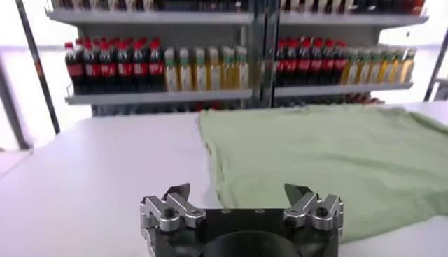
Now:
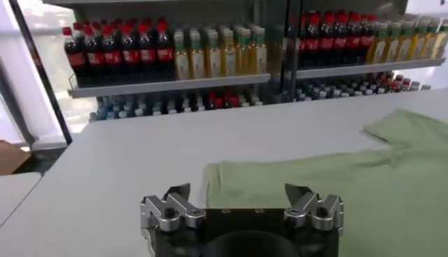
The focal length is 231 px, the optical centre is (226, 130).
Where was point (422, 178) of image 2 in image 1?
[345, 165]
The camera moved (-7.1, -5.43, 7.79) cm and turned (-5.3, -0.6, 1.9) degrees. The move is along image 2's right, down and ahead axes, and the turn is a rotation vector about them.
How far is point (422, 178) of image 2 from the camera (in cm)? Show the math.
Match in image 1: (345, 165)
Lens distortion: small
Corrected for the turn = (345, 165) rotated by (5.3, 0.6, -1.9) degrees = (348, 140)
Disparity in x = 348 - 422 = -74 px
Pixels from centre = 348 - 226 = 122 px
Depth = (focal length * move right - pixels from centre * move ahead) / disparity = (231 * (-7.1) - 122 * 7.79) / (-74) = (-1640.1 - 950.38) / (-74) = -2590.48 / (-74) = 35.0 cm
